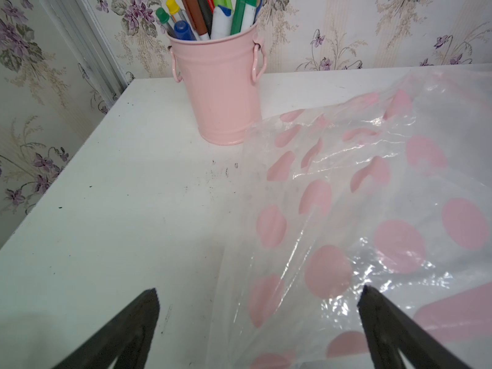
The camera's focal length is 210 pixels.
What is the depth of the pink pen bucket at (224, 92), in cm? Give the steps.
Actual span ≈ 11.0 cm
Edges: (214, 39), (235, 144)
Apparent span = √((235 - 214)² + (144 - 39)²) = 107 px
Depth = focal length · actual span / apparent span = 210 · 11.0 / 107 = 21.6 cm
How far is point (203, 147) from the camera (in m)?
0.272
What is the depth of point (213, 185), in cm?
23.2
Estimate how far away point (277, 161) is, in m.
0.249
